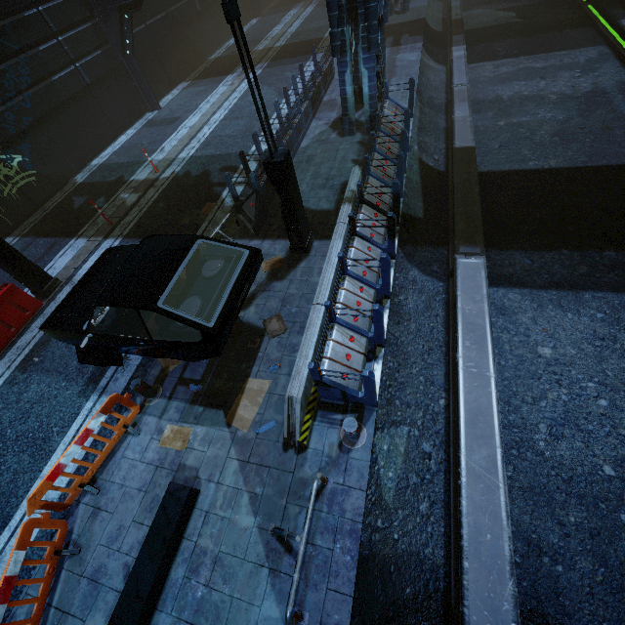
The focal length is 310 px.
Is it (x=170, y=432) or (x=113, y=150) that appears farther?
(x=113, y=150)

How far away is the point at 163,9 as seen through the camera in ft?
60.0

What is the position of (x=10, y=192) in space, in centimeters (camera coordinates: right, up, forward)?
(-1182, 468, 1222)

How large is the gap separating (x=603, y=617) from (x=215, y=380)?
6958 mm

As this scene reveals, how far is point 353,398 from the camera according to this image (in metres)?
5.39

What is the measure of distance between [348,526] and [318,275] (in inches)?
200

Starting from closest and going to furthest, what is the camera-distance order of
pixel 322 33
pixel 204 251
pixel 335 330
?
pixel 335 330
pixel 204 251
pixel 322 33

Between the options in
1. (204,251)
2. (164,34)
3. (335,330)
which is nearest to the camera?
(335,330)

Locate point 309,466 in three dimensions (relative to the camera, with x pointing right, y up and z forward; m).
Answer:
(-0.06, -2.53, 5.14)

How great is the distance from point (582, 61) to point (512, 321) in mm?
14779

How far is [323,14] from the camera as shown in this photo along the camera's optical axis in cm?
2341

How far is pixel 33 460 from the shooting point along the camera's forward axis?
6203 millimetres

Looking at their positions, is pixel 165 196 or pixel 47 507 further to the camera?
pixel 165 196

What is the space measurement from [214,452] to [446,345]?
17.4 feet

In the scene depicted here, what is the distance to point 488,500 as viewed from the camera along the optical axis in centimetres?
470

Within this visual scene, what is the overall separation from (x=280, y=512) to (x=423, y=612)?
8.13ft

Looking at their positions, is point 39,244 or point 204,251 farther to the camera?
point 39,244

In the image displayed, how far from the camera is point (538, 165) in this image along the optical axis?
10102 mm

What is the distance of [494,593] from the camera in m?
4.11

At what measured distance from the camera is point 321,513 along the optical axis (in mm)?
4719

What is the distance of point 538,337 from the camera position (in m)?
6.77

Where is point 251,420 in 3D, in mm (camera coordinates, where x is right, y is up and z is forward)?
(-1131, -2000, 5793)

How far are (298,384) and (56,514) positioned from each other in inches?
193
